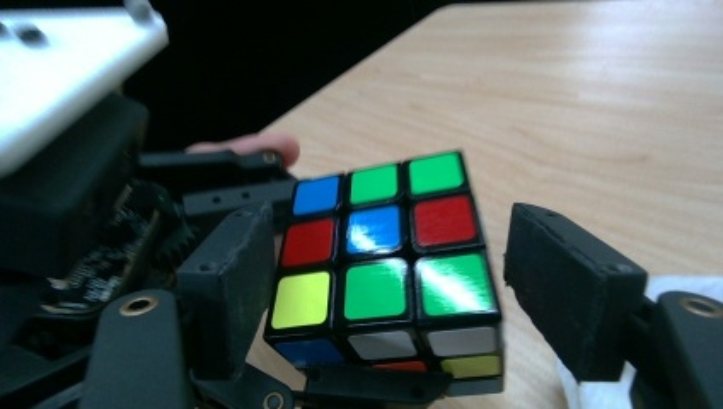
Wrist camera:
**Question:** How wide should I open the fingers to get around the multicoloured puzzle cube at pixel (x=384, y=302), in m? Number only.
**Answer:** 0.048

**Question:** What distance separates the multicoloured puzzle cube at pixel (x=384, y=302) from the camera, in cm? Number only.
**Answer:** 7.4

